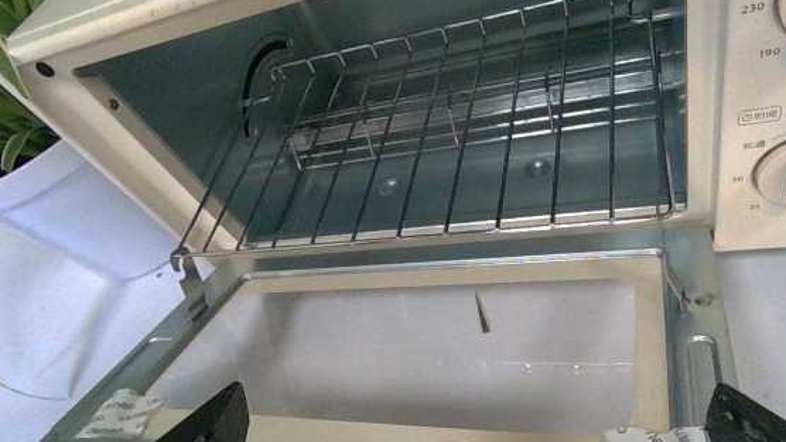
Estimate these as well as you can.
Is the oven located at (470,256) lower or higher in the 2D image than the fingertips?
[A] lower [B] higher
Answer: B
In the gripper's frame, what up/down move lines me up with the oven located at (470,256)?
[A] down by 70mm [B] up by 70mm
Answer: A
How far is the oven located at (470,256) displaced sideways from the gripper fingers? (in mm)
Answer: right by 18mm
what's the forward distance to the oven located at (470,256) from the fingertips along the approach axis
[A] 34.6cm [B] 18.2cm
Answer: B
